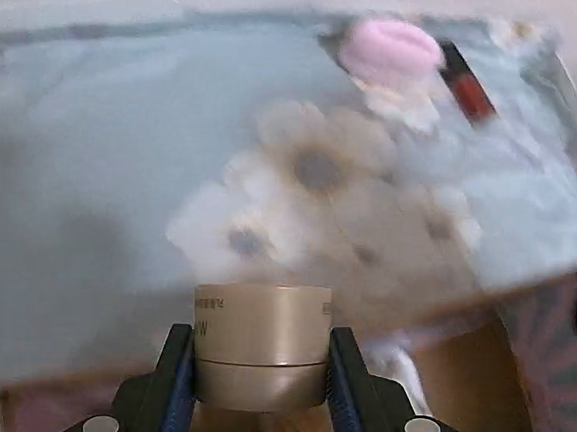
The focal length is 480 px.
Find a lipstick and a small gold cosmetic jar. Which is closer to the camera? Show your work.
Lipstick: pixel (467, 86), depth ≈ 39.6 cm
Small gold cosmetic jar: pixel (262, 345), depth ≈ 10.4 cm
Compare the depths: 10.4 < 39.6
Closer to the camera: small gold cosmetic jar
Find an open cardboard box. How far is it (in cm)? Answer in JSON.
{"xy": [485, 365], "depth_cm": 31.1}
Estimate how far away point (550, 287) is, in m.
0.265
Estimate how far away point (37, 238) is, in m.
0.278
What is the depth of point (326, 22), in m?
0.366
